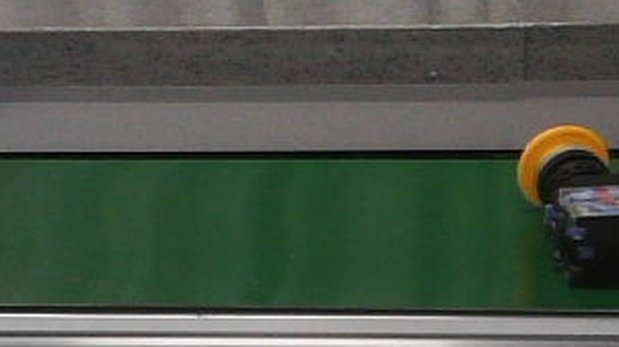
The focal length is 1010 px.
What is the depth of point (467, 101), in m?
0.68
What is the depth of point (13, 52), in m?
0.66
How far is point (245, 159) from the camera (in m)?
0.49
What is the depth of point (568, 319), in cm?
35.3
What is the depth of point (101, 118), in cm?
69.4
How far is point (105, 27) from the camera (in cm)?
65.5
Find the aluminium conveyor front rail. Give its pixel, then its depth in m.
(38, 341), 0.369 m
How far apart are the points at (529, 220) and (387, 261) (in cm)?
6.9
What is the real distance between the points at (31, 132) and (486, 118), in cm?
31.3
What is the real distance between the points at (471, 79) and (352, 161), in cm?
21.4
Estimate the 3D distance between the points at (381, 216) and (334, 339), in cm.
8.3
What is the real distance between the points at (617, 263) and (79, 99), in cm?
44.3
